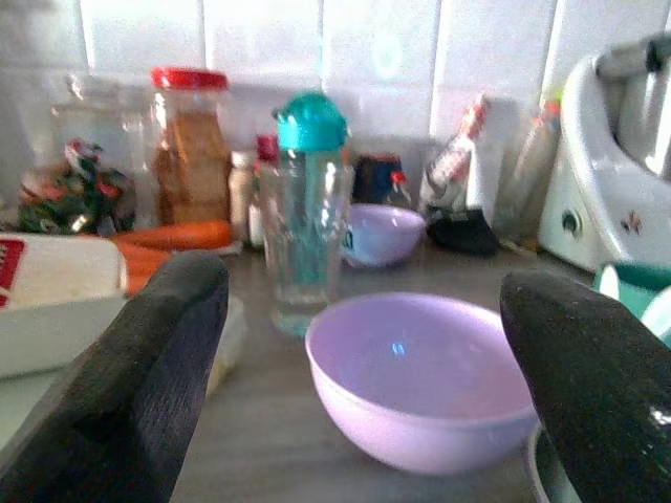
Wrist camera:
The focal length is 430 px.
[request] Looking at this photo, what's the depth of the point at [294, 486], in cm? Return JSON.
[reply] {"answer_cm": 23.1}
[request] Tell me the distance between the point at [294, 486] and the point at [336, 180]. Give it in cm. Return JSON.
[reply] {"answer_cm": 22.7}
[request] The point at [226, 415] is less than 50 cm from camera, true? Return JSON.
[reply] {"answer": true}
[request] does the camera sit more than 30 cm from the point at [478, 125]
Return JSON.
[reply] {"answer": true}
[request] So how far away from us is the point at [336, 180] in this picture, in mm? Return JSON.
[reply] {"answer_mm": 358}
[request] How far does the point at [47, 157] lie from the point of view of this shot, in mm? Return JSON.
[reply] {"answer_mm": 655}
